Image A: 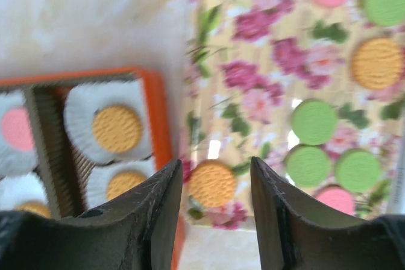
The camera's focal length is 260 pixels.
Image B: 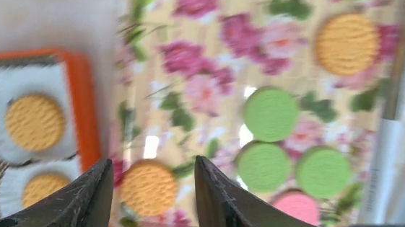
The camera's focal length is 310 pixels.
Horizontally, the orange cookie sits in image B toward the right.
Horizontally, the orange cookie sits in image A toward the right.
